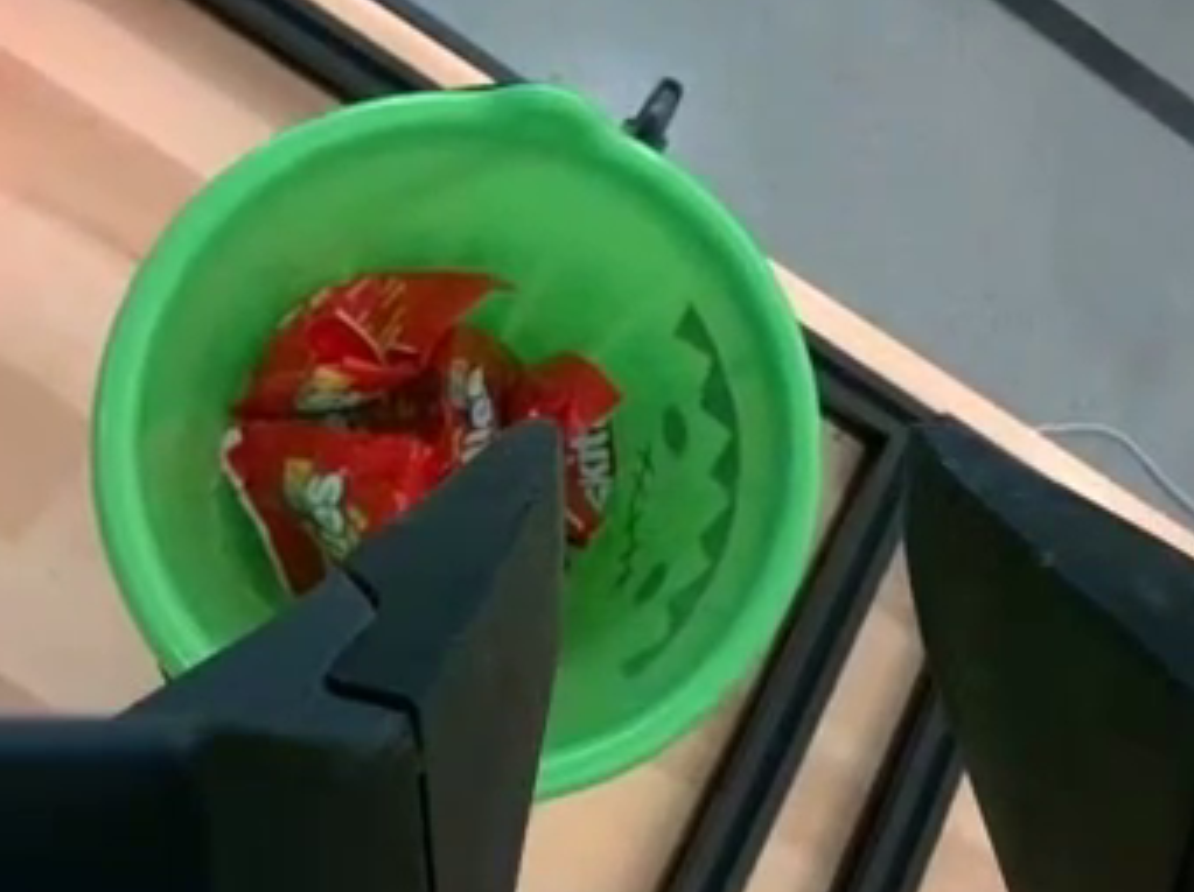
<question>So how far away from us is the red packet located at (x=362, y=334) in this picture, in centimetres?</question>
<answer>31.4 cm</answer>
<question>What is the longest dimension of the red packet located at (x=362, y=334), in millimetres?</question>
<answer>74 mm</answer>
